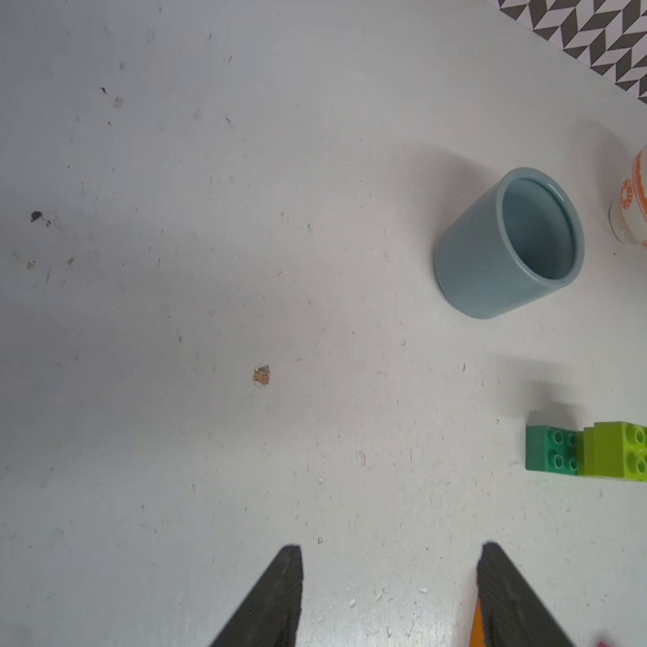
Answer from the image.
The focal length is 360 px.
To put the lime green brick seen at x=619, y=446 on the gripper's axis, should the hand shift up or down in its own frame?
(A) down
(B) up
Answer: A
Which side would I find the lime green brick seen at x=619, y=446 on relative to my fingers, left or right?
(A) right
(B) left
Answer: A
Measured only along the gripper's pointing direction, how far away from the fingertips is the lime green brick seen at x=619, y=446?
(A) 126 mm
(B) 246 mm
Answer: A
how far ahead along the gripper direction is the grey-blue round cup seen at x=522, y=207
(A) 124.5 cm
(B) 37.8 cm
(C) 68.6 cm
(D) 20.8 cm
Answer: D
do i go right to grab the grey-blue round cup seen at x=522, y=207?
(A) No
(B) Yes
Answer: B
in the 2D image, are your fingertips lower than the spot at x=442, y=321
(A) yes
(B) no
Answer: A
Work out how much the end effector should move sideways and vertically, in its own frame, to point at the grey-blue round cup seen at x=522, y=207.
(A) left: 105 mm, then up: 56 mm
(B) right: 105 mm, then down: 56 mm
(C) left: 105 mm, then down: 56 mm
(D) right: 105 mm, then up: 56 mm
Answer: D
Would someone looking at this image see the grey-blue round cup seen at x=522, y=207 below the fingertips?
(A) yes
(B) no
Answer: B
